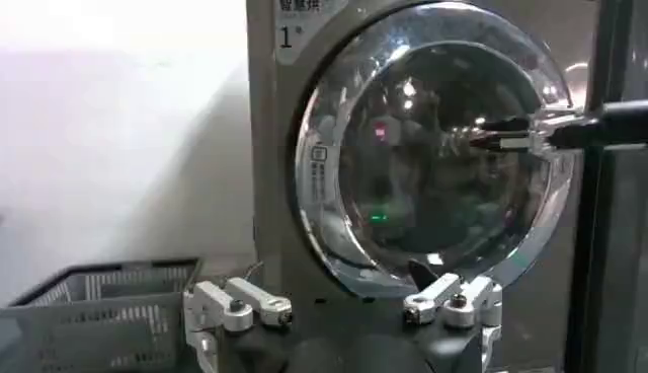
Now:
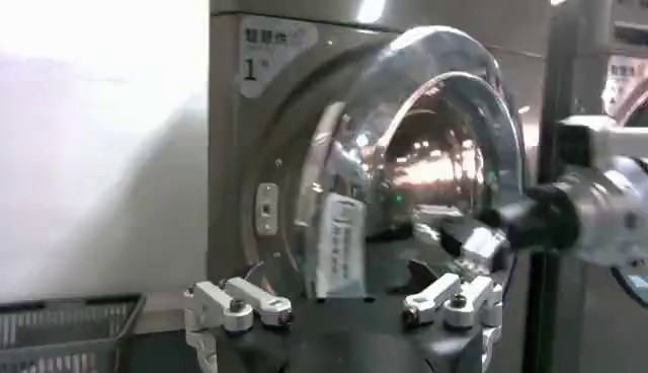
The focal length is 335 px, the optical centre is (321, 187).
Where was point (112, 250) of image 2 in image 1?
[173, 220]
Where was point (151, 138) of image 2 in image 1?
[199, 114]
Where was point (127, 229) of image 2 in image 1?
[183, 200]
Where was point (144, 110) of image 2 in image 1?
[191, 88]
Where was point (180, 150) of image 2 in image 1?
[226, 124]
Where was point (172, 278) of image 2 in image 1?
[226, 244]
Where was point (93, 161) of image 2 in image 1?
[151, 139]
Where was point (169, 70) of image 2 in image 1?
[212, 47]
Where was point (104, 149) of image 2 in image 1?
[159, 127]
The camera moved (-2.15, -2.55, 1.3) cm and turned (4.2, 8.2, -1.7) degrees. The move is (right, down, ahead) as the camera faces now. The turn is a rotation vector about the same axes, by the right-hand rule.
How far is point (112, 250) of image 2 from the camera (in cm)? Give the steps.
In image 1: (173, 220)
Lens distortion: small
With the camera's turn undone = (173, 220) rotated by (-4.2, -8.2, 1.7) degrees = (108, 243)
Shift in y = 243 - 250 = -7 px, too small to triangulate
Estimated depth ≈ 117.8 cm
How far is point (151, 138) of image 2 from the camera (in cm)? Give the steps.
In image 1: (199, 114)
Lens distortion: small
With the camera's turn undone = (199, 114) rotated by (-4.2, -8.2, 1.7) degrees = (146, 131)
Shift in y = 131 - 138 = -7 px, too small to triangulate
Estimated depth ≈ 115.4 cm
